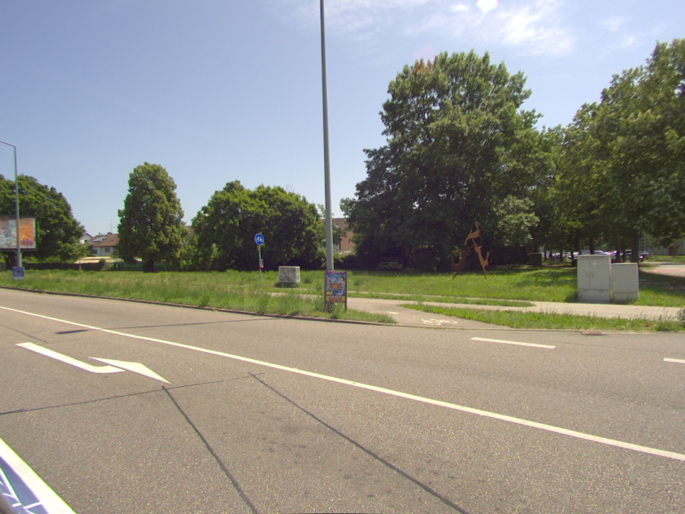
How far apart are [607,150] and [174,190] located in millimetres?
54948

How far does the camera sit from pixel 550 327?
9.37 m

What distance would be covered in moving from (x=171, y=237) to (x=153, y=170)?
30.6ft

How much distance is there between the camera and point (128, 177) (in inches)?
2317

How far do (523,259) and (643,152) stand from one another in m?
35.5

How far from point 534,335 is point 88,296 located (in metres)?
19.3

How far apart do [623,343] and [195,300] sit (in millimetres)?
13226

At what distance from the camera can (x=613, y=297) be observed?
15295mm

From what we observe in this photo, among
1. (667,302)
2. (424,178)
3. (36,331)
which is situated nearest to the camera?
(36,331)

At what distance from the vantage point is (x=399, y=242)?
45282 mm

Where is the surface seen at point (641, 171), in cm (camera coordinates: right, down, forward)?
(1373, -382, 1980)

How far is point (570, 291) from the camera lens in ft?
53.2

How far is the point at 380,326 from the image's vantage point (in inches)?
398

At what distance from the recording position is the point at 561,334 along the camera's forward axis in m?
8.80

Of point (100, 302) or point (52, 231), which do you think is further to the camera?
point (52, 231)

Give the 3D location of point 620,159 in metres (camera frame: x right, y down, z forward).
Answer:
(14.45, -4.91, 22.38)

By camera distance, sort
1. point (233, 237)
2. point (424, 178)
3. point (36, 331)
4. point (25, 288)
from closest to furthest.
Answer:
point (36, 331) → point (25, 288) → point (424, 178) → point (233, 237)

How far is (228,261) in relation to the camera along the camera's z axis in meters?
60.7

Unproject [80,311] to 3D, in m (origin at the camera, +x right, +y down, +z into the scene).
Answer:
(-8.73, 1.76, 14.12)

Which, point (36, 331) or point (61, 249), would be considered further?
point (61, 249)

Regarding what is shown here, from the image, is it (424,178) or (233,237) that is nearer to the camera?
(424,178)

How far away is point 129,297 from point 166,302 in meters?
3.21

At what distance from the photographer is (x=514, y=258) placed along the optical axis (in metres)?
56.0
